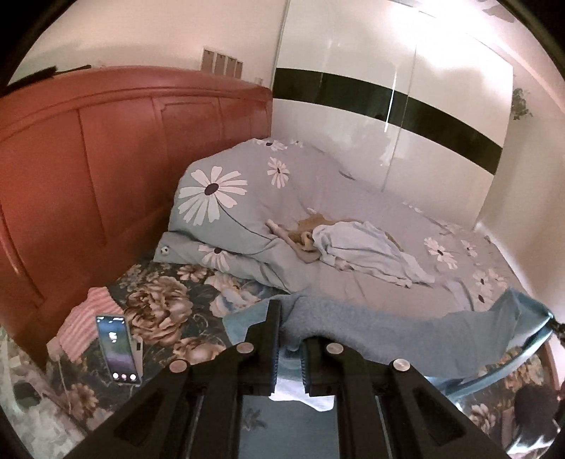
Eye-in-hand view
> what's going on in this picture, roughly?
it's a wide-angle view of an unmade bed with rumpled bedding and some clothes on it, with dark gripper fingers reaching in from the bottom.
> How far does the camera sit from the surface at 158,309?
498 millimeters.
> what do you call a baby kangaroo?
a baby kangaroo is called a joey.
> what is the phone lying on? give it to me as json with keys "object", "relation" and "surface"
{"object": "phone", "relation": "on", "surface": "dark floral bed sheet"}
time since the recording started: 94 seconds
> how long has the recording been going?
it has been going for 94 seconds.
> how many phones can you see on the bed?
there is one phone on the bed.
